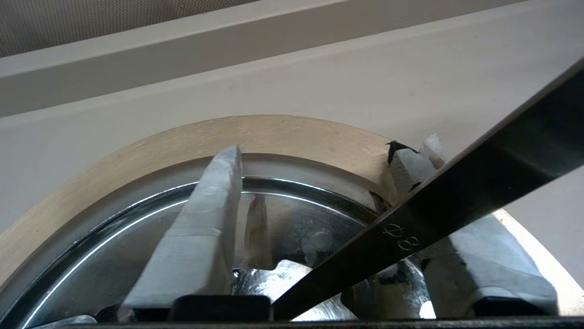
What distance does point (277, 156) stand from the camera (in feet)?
0.434

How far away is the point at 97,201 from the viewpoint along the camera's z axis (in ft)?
0.455

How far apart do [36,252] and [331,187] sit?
0.436ft

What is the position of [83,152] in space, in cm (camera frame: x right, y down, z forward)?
(-11.3, -0.6, 15.7)

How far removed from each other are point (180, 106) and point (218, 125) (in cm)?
3.1

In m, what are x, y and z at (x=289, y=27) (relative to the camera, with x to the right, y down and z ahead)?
(-0.002, -0.076, 0.164)

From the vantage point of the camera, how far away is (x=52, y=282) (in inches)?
5.10

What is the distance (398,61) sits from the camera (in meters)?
0.170

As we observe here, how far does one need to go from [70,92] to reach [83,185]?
60 millimetres

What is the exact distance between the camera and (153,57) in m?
0.161

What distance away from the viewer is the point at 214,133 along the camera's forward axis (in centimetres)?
15.2

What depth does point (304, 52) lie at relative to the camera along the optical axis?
6.93 inches

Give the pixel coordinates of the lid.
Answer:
[296,214]

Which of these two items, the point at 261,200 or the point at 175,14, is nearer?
the point at 261,200

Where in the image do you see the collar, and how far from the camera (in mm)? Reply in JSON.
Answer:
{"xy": [274, 137], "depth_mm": 140}

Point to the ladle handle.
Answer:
(456,201)

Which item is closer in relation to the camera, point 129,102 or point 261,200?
point 261,200

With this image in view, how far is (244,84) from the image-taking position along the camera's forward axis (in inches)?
6.70

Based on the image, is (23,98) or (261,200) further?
(23,98)
